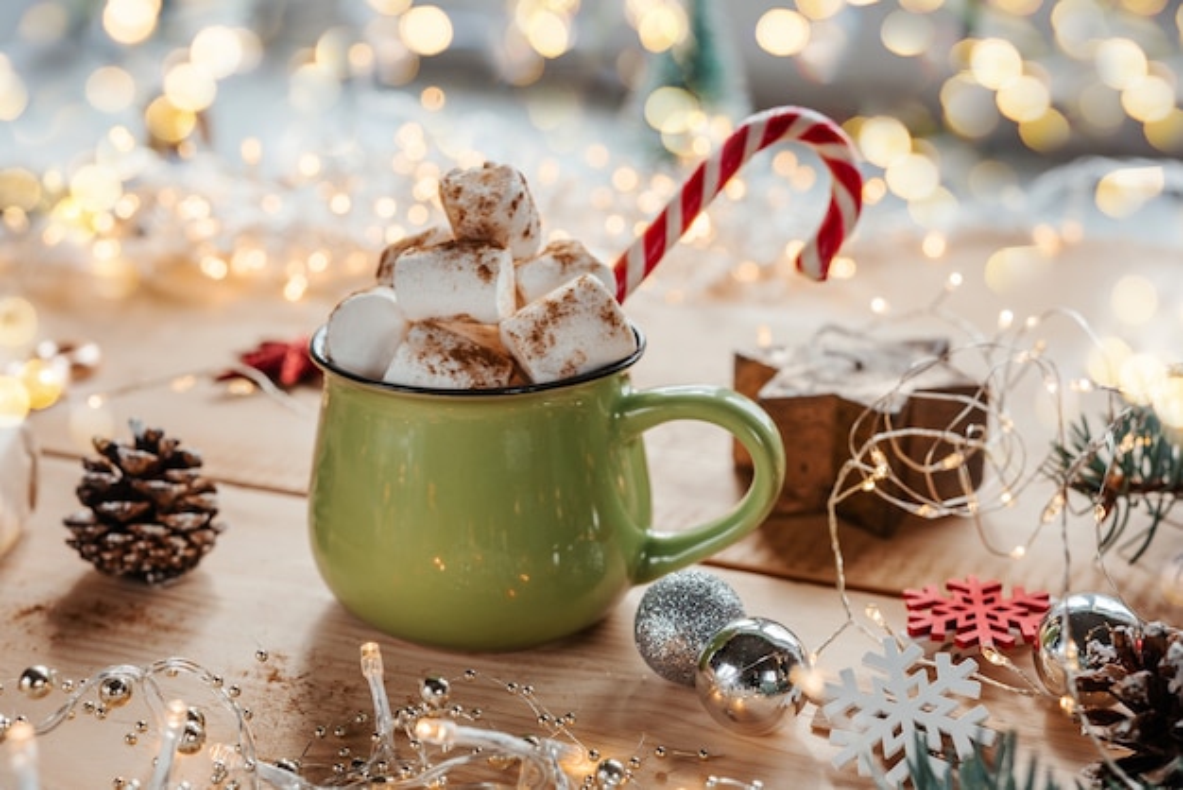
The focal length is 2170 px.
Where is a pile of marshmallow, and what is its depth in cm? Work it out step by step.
Pixel: (480, 301)
Edge pixels: (329, 320), (613, 282)
Apparent size = √((613 - 329)² + (320 - 282)²) = 287 px
True size ≈ 7.2 cm
Depth = focal length · true size / apparent size = 2170 · 7.2 / 287 = 54.4 cm
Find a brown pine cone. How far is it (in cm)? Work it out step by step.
Pixel: (144, 509)
Edge pixels: (137, 420), (150, 583)
Apparent size = √((150 - 137)² + (583 - 420)²) = 164 px
True size ≈ 4.5 cm
Depth = focal length · true size / apparent size = 2170 · 4.5 / 164 = 59.5 cm
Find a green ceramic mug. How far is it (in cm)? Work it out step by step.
Pixel: (509, 499)
Edge pixels: (308, 518), (781, 473)
Apparent size = √((781 - 308)² + (518 - 473)²) = 475 px
True size ≈ 12.0 cm
Depth = focal length · true size / apparent size = 2170 · 12.0 / 475 = 54.8 cm
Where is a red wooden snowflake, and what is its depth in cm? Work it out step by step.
Pixel: (974, 613)
Edge pixels: (908, 611), (1042, 617)
Apparent size = √((1042 - 908)² + (617 - 611)²) = 134 px
True size ≈ 3.6 cm
Depth = focal length · true size / apparent size = 2170 · 3.6 / 134 = 58.3 cm
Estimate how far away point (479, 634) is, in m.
0.56
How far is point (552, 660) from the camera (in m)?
0.56
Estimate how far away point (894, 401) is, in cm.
62.7
